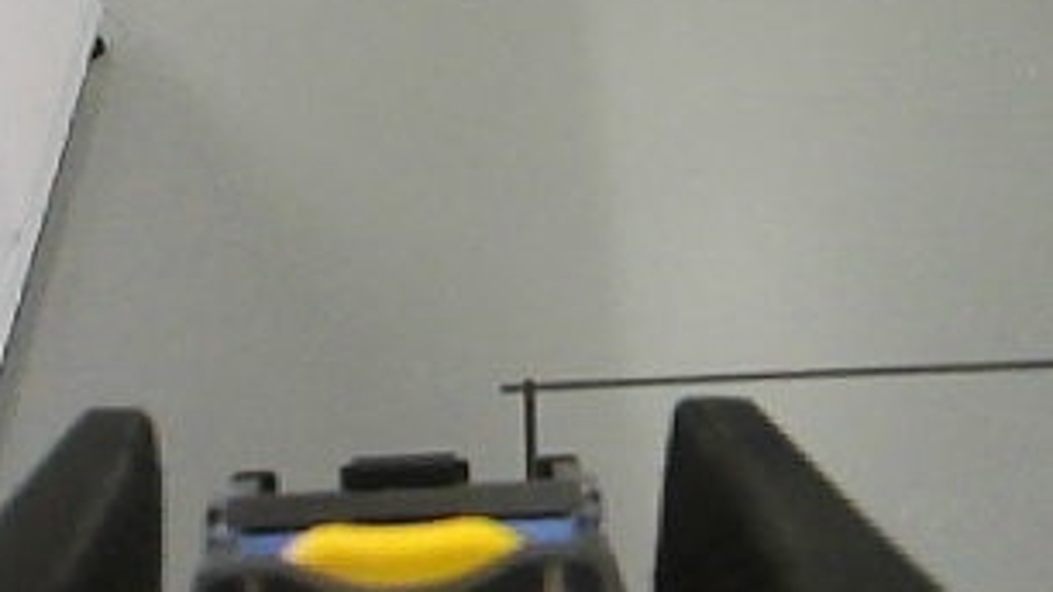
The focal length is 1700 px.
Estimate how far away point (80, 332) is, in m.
1.632
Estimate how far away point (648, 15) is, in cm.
195.6
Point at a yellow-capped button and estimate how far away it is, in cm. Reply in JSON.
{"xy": [442, 548], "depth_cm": 11.2}
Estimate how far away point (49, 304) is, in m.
1.668
